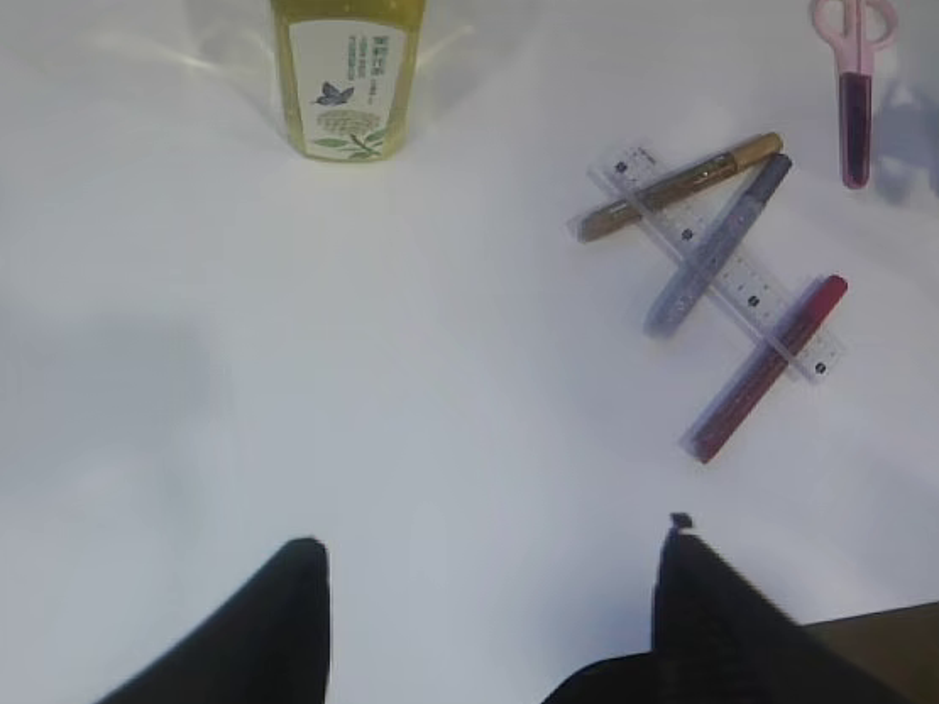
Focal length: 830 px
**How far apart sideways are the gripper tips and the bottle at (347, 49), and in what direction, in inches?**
Left: 2.1 in.

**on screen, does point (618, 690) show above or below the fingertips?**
Below.

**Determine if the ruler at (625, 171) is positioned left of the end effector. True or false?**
False.

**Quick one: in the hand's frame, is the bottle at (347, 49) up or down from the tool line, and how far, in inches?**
Up: 2.9 in.

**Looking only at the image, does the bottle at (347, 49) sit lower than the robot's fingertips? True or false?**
False.

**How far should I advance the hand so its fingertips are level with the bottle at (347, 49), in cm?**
24.2 cm.

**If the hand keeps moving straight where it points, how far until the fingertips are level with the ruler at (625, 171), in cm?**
35.6 cm.

